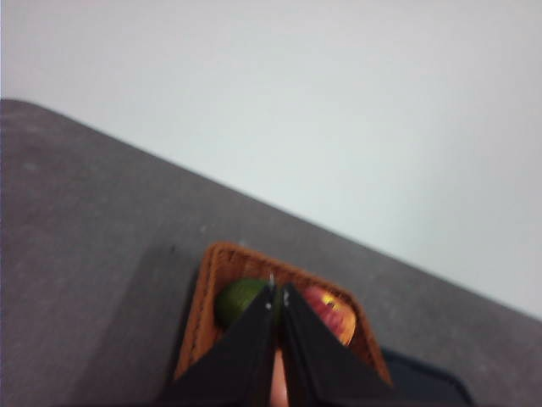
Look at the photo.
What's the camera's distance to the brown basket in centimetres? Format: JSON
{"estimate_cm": 42.9}
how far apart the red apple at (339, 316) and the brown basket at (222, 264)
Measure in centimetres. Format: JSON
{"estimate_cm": 13.9}
